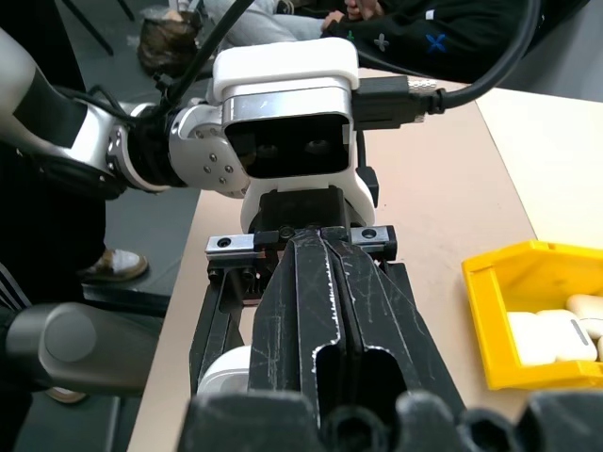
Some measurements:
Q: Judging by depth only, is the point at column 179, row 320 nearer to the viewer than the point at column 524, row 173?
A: Yep.
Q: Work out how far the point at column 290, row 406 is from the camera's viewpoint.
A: Approx. 4.3 cm.
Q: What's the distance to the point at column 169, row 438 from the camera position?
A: Approx. 26.5 cm.
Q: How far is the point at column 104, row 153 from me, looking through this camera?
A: Approx. 28.0 cm.
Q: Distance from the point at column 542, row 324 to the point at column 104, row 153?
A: Approx. 38.6 cm.
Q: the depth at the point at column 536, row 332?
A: Approx. 31.0 cm.
